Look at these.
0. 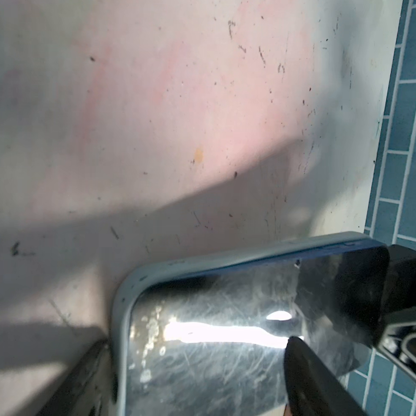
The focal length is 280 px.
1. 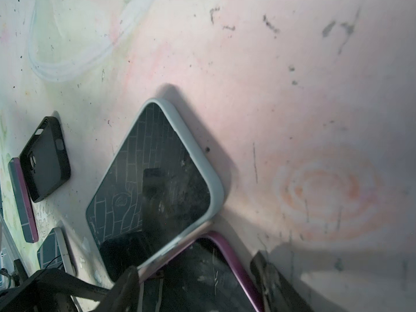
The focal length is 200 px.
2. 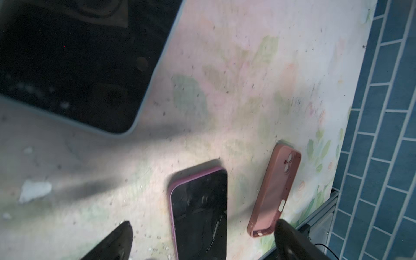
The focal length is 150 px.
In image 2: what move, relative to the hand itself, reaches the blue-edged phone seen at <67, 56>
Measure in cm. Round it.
7 left, 9 up, 3 forward
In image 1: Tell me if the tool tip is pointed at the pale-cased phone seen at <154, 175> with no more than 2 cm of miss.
Nope
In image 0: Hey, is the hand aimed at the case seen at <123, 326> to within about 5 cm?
Yep
